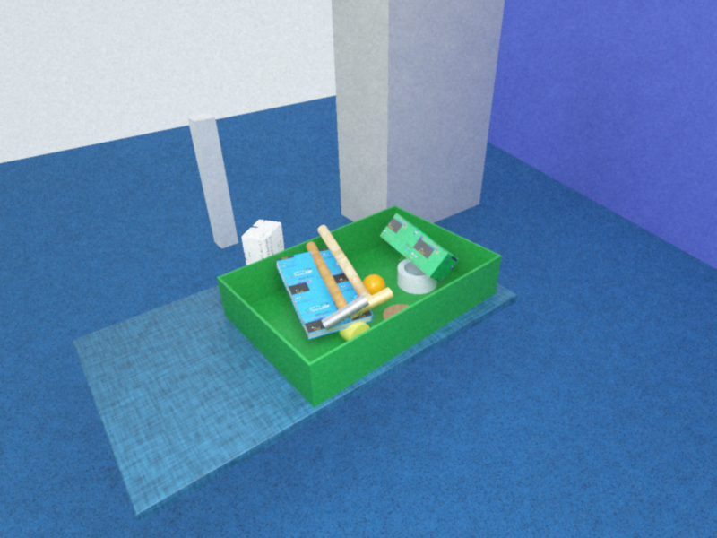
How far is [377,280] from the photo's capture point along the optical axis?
1.259m

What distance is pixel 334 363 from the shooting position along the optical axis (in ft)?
3.187

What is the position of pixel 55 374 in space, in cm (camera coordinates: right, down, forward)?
(-135.7, 47.1, 215.3)

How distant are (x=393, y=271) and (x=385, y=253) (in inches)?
4.03

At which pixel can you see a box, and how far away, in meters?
(418, 248), 1.246 meters

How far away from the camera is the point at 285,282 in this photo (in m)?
1.161

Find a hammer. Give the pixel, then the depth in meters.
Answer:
(352, 274), 1.141 meters

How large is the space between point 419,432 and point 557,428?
527 mm

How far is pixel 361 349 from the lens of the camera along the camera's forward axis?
1.010 m

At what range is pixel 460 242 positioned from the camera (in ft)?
4.351

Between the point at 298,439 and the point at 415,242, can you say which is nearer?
the point at 415,242

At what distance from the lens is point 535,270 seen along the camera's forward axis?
2.755 meters

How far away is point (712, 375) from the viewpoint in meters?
2.054

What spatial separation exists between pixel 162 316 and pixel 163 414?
1.108 ft

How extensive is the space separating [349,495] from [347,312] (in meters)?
0.894

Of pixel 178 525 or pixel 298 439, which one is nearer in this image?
pixel 178 525

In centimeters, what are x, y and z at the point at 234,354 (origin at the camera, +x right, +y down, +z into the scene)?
(-29.1, 20.0, 112.6)

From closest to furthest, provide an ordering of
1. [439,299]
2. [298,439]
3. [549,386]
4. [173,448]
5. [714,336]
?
[173,448] < [439,299] < [298,439] < [549,386] < [714,336]

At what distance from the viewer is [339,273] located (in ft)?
3.899
